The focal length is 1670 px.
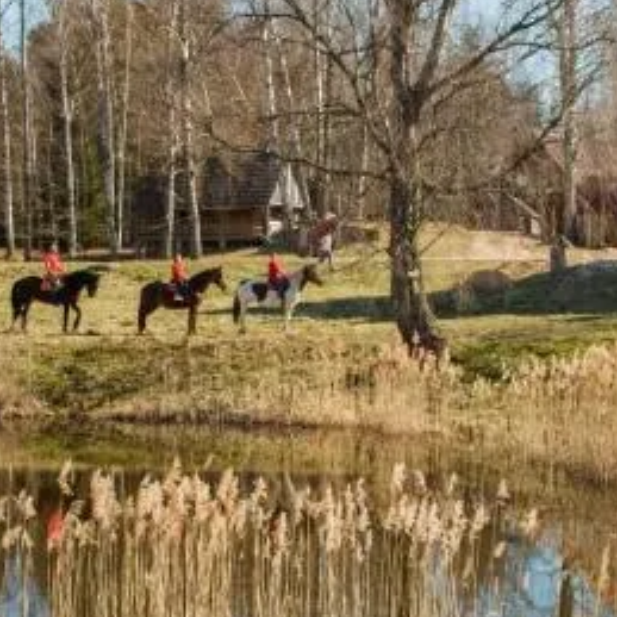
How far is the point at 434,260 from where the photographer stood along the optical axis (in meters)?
43.3

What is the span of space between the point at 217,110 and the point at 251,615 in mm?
36464

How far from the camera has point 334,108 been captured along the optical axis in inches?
934

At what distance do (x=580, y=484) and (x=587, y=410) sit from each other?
870 millimetres

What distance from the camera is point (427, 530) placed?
9.28 metres

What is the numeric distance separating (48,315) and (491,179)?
438 inches

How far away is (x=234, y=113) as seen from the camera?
145ft

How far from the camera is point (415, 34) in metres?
25.6

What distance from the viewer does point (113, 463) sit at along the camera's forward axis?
1960 centimetres

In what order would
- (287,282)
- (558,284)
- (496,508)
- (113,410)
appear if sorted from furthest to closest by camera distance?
(558,284)
(287,282)
(113,410)
(496,508)

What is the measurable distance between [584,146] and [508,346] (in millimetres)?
23193

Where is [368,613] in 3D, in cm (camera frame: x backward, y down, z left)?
(-1078, 196, -38)

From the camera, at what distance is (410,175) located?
24.1m

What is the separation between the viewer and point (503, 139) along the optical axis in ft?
132

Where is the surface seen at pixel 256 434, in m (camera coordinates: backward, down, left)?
(-21.75, 1.64, 0.68)

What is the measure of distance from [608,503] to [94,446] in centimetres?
752

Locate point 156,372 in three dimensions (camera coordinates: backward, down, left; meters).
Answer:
(-24.54, 0.94, 2.24)

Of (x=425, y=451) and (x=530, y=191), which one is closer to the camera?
(x=425, y=451)

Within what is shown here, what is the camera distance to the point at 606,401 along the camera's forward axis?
17526 mm

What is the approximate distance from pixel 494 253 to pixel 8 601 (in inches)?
1425

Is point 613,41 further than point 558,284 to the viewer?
No

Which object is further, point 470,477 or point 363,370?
point 363,370

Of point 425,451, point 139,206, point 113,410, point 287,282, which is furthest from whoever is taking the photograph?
point 139,206
